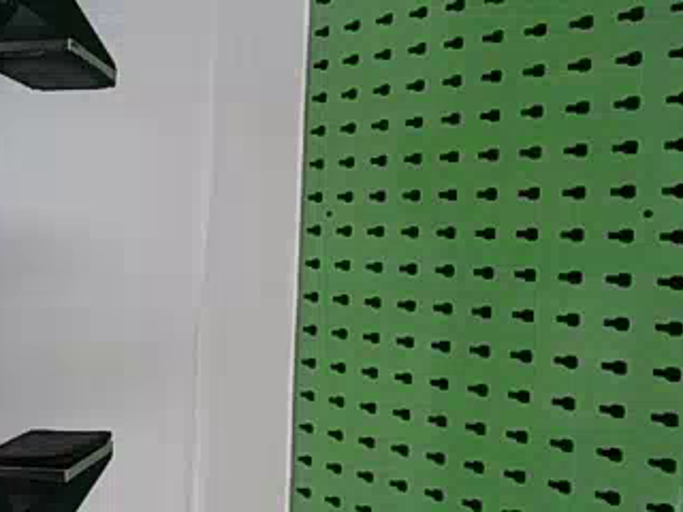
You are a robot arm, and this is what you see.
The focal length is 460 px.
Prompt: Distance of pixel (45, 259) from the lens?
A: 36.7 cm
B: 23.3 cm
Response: A

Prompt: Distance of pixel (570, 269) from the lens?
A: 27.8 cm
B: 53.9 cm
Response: B

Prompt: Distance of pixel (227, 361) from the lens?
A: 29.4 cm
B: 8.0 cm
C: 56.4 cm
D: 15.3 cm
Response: C

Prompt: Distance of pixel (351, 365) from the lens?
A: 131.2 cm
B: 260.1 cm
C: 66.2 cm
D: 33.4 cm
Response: C

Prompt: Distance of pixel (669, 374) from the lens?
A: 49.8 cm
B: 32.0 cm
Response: A

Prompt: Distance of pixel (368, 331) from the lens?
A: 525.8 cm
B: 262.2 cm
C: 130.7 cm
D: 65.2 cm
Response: D

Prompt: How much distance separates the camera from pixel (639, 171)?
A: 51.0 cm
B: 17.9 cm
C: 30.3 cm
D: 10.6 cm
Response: A

